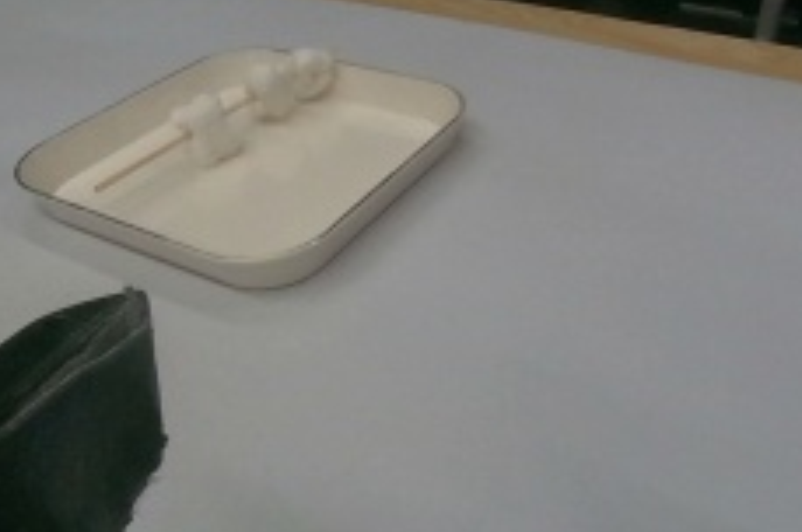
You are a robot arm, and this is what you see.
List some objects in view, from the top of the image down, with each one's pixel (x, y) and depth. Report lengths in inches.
1. white skewer: [306, 75], 14.9 in
2. white rectangular tray: [306, 183], 12.6 in

